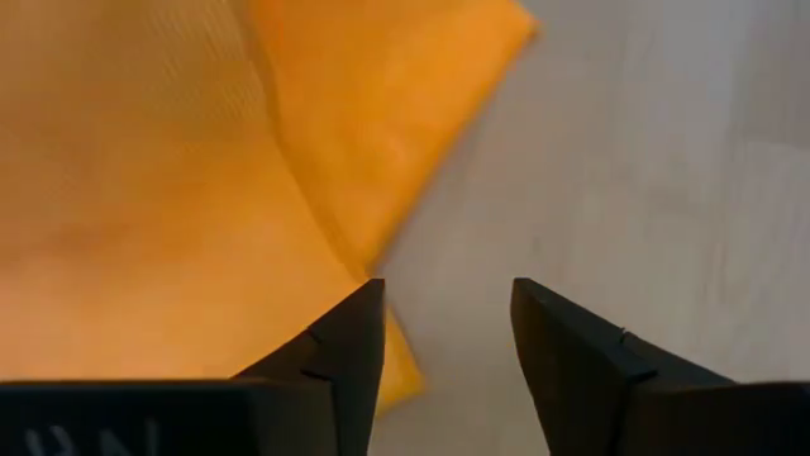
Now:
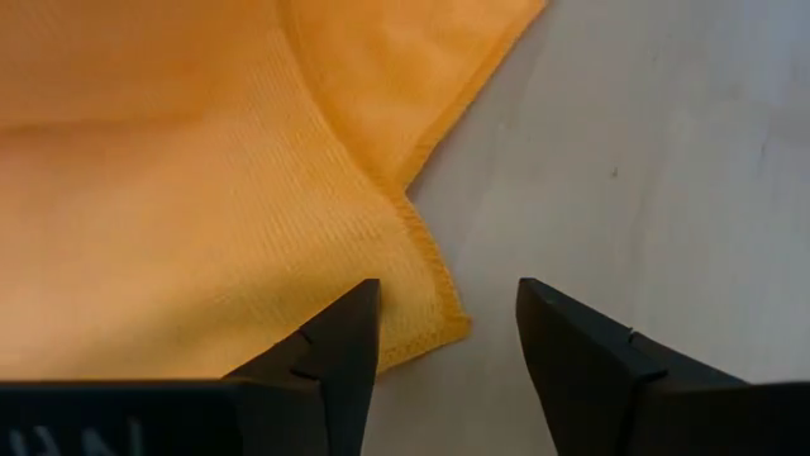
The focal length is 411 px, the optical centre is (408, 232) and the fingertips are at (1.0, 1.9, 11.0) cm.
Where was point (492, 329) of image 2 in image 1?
[443, 382]
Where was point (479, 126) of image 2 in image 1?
[433, 206]
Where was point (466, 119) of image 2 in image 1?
[422, 200]
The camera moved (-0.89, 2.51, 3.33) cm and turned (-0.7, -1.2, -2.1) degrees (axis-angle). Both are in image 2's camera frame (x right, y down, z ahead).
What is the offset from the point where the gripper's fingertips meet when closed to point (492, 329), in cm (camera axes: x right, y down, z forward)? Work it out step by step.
Match in image 1: (443, 382)
Lens distortion: small
With the camera's turn undone = (443, 382) rotated by (0.7, 1.2, 2.1) degrees = (446, 378)
Shift in y = 378 - 329 = 49 px
Pixels from centre = 378 - 232 = 146 px
Depth = (focal length * move down - pixels from centre * move ahead) / shift = (411 * 2.51 - 146 * 3.33) / 49 = (1031.61 - 486.18) / 49 = 545.43 / 49 = 11.1 cm
Right of the camera = (x - centre x) * depth / focal length = (492 - 408) * 11.1 / 411 = 2.3 cm
Down from the camera = (y - centre y) * depth / focal length = (329 - 232) * 11.1 / 411 = 2.6 cm
From the fingertips = (right, down, depth) - fingertips = (2.3, 2.6, 11.1) - (1.0, 1.9, 11.0) = (1.3, 0.7, 0.1) cm
Between the fingers? yes
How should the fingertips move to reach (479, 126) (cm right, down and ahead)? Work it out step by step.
Match in image 1: (433, 206)
Lens distortion: small
With the camera's turn undone = (433, 206) rotated by (0.7, 1.2, 2.1) degrees = (443, 202)
Shift in y = 202 - 126 = 76 px
Pixels from centre = 202 - 232 = -30 px
Depth = (focal length * move down - pixels from centre * move ahead) / shift = (411 * 2.51 - (-30) * 3.33) / 76 = (1031.61 - (-99.9)) / 76 = 1131.51 / 76 = 14.9 cm
Right of the camera = (x - centre x) * depth / focal length = (479 - 408) * 14.9 / 411 = 2.6 cm
Down from the camera = (y - centre y) * depth / focal length = (126 - 232) * 14.9 / 411 = -3.8 cm
From the fingertips = (right, down, depth) - fingertips = (2.6, -3.8, 14.9) - (1.0, 1.9, 11.0) = (1.6, -5.7, 3.9) cm
Between the fingers? no
